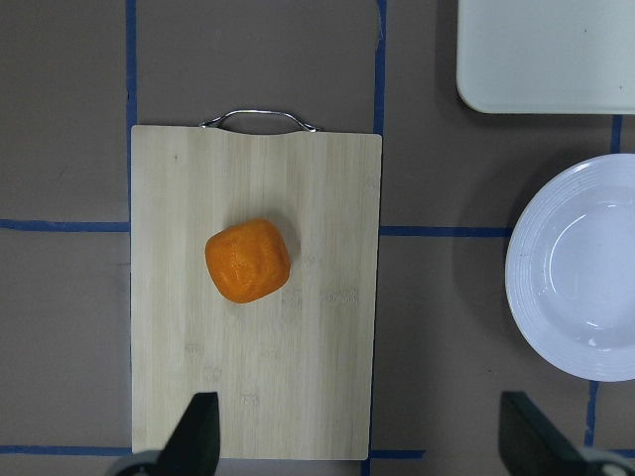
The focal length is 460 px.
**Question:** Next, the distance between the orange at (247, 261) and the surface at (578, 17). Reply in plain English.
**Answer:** Taking depth into account, the orange at (247, 261) and the surface at (578, 17) are 40.1 cm apart.

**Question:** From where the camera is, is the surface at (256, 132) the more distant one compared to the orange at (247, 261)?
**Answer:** Yes

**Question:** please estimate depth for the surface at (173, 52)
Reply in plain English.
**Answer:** Judging by eye, the surface at (173, 52) is 45.0 cm from the camera.

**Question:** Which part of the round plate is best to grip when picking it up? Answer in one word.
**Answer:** Rim

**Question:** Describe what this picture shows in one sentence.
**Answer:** A small orange object sits on a pale wooden board with a metal handle, beside a white plate and a white tray-like item on a dark surface marked with blue lines, with dark gripper fingers at the bottom edge.

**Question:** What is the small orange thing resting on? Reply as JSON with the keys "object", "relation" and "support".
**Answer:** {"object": "small orange thing", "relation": "on", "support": "wooden board"}

